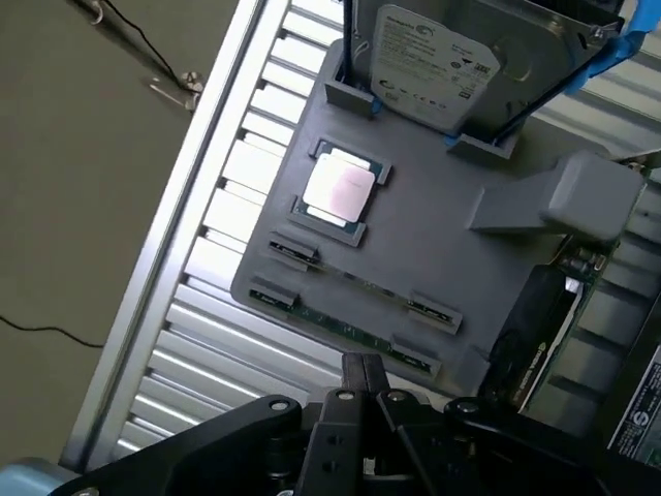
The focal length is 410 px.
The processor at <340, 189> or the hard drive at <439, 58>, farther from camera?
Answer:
the processor
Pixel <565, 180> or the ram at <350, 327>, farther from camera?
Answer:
the ram at <350, 327>
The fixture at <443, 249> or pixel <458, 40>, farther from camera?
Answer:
the fixture at <443, 249>
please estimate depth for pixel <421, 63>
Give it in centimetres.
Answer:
20.7 centimetres
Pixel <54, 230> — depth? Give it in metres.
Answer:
1.225 metres
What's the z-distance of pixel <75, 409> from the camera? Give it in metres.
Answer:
1.251 metres
